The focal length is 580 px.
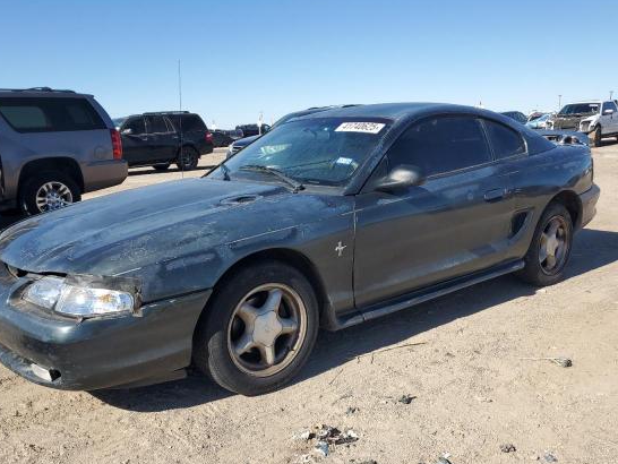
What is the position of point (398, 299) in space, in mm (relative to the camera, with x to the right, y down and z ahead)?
(568, 425, 3667)

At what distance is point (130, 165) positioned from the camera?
1659cm

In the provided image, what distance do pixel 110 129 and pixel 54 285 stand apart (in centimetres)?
665

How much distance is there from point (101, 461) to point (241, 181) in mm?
2000

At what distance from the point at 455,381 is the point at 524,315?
50.6 inches

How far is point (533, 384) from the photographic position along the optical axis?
3.22 meters

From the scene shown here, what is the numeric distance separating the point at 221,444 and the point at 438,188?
217 cm

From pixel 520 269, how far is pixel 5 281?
3.70 meters

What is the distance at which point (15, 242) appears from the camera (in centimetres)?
320

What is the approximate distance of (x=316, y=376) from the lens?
3.32m

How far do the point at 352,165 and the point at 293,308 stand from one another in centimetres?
101

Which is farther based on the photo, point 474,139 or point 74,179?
point 74,179

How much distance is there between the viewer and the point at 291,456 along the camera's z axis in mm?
2567

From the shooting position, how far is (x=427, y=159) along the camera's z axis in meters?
3.96

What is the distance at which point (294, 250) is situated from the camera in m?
3.12

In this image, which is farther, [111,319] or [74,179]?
[74,179]

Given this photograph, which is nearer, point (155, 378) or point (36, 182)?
point (155, 378)

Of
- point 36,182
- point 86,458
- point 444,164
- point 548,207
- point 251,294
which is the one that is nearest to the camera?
point 86,458

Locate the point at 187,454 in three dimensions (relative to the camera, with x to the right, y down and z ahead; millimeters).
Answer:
(-549, 1004, 2583)

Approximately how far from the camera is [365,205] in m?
3.43

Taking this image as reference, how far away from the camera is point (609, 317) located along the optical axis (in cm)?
421

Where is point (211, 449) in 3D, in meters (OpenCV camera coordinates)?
(-0.45, 1.00, 2.62)

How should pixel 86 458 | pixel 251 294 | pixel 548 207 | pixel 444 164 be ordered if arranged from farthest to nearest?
1. pixel 548 207
2. pixel 444 164
3. pixel 251 294
4. pixel 86 458
